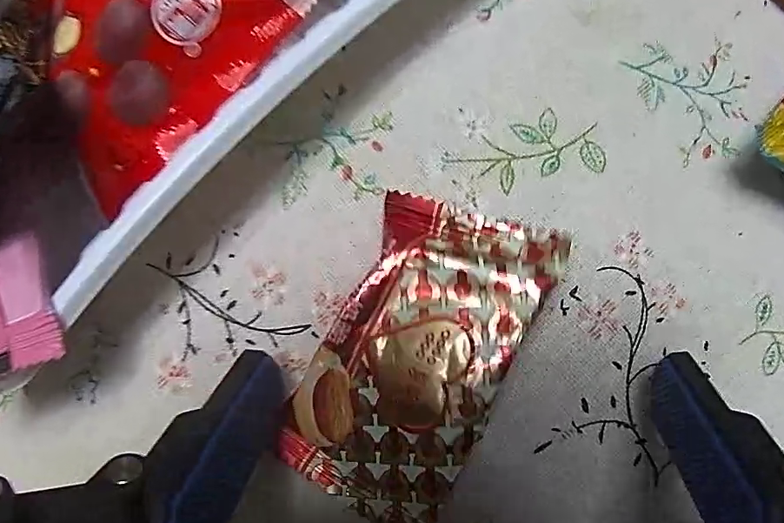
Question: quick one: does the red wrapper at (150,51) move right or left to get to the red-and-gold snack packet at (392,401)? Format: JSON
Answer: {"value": "right"}

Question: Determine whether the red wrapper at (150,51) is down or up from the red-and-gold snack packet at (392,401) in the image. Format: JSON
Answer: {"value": "up"}

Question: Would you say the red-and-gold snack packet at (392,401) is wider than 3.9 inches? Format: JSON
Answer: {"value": false}

